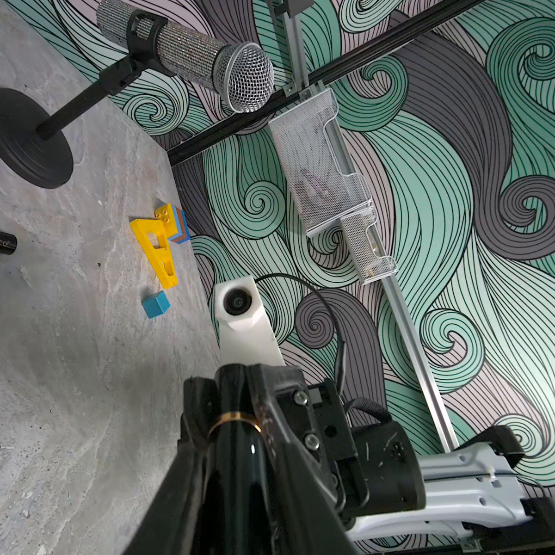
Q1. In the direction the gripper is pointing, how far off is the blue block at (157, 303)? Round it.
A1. 15 inches

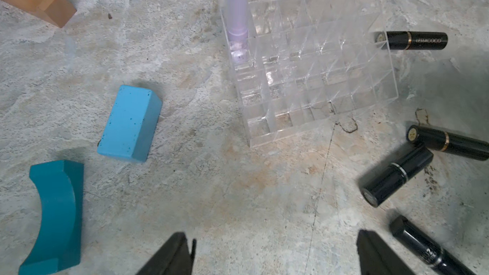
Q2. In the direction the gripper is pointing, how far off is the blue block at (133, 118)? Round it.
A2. 4 inches

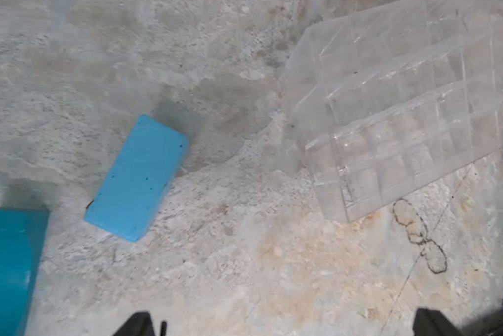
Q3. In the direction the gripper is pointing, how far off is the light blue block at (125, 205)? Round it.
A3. 3 inches

